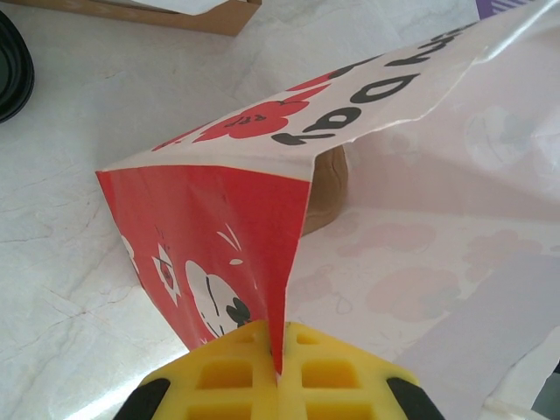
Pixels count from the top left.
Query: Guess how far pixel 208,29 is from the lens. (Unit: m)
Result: Close to 0.330 m.
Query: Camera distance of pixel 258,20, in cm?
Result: Roughly 36.6 cm from the viewpoint.
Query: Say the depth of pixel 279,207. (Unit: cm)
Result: Roughly 6.1 cm.
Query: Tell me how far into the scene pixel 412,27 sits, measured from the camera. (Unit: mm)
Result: It's roughly 486 mm from the lens.
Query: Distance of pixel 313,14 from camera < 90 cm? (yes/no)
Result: Yes
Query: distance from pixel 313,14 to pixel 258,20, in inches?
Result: Roughly 3.1 in in a straight line.
